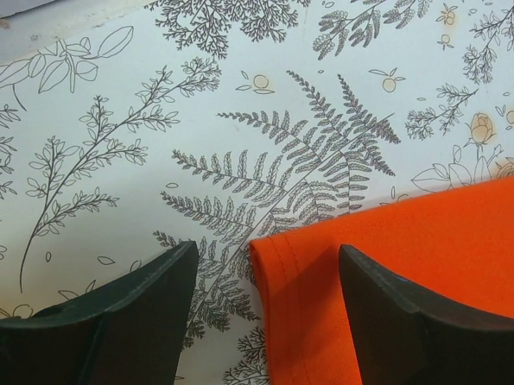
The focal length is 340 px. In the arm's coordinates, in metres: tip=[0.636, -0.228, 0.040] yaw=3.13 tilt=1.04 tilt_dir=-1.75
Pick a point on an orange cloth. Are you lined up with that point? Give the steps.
Orange cloth: at (475, 243)
Where the gripper would land if lowered straight down: (266, 251)
Error right in the image ~ 0.119 m
Error up in the image ~ 0.005 m
Image right, in the arm's axes = (cos(yaw), sin(yaw)) = (cos(3.13), sin(3.13)) = (-1.000, 0.012)
Image up, in the arm's axes = (-sin(yaw), cos(yaw)) = (-0.012, -1.000)
Move = error right * image right + error up * image up = 0.119 * (-1.000, 0.012) + 0.005 * (-0.012, -1.000) = (-0.119, -0.004) m
New position = tip + move = (0.636, -0.228) + (-0.119, -0.004) = (0.517, -0.232) m
Distance to move = sqrt((-0.119)**2 + (-0.004)**2) = 0.119 m
Lined up (within 0.02 m)? 0.119 >= 0.02, so no
